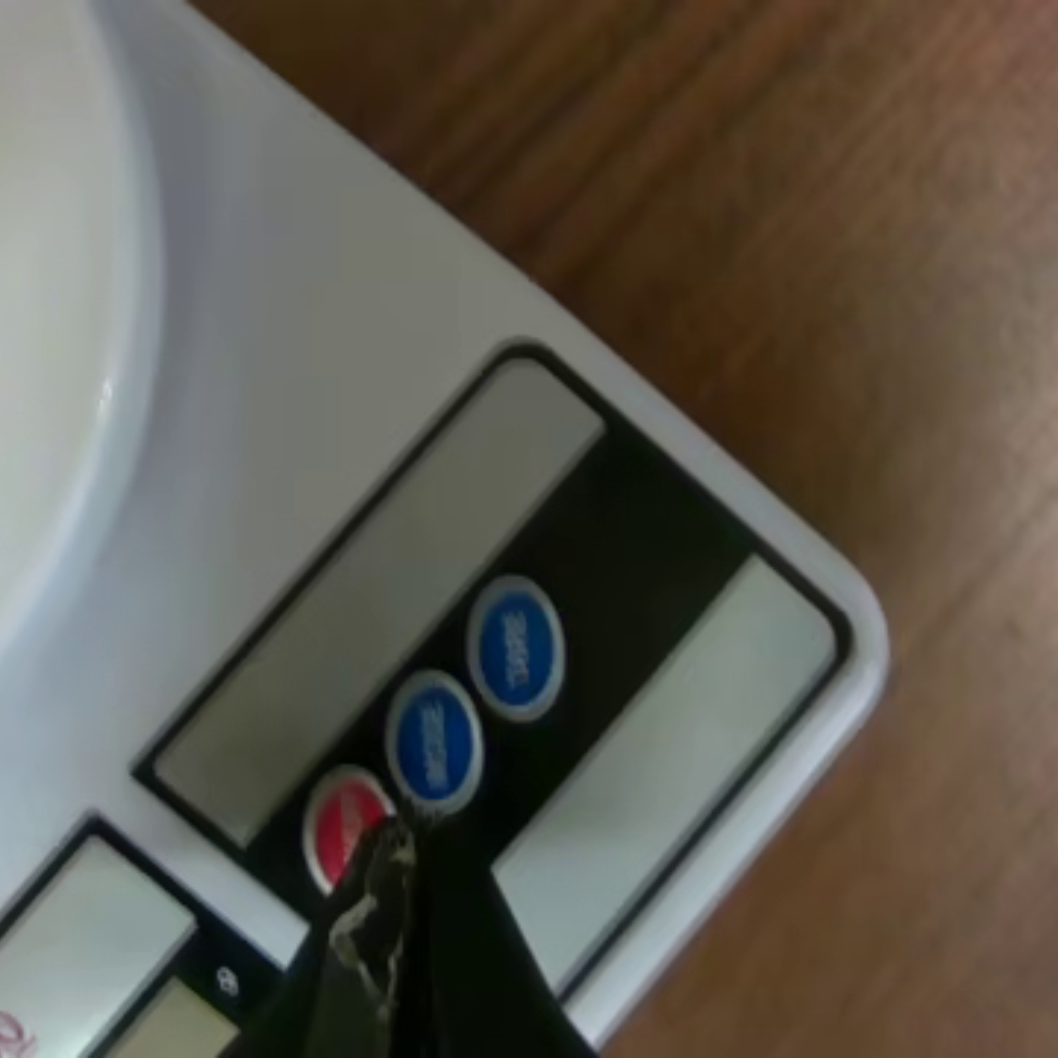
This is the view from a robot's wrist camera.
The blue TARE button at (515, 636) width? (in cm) Just about 1.1 centimeters.
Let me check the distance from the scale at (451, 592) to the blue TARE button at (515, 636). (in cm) I'd say 0.9 centimeters.
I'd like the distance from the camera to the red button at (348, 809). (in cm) Depth: 10.9 centimeters.
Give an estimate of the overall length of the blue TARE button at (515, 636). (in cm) It comes to about 1.7 centimeters.
